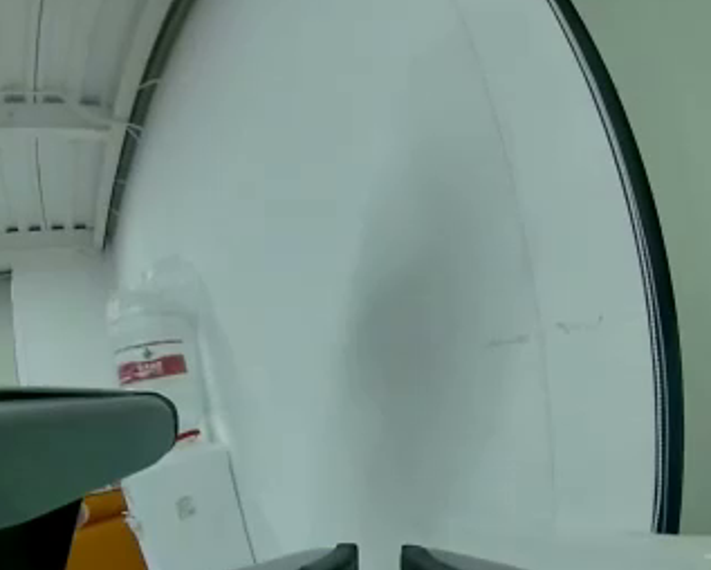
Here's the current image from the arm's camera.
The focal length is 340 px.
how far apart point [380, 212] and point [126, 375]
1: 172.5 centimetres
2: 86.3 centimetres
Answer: 2
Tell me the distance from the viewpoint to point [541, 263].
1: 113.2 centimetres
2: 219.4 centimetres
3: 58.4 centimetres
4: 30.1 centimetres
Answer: 4
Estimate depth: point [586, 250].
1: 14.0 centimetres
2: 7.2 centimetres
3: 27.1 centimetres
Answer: 3
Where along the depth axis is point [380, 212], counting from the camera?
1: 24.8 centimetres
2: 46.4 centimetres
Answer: 2
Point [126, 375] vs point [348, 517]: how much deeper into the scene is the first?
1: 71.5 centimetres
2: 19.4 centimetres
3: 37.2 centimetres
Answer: 3
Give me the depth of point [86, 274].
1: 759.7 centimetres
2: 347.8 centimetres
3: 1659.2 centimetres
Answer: 2
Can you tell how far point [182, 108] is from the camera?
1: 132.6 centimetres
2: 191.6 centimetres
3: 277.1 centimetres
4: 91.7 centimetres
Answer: 1
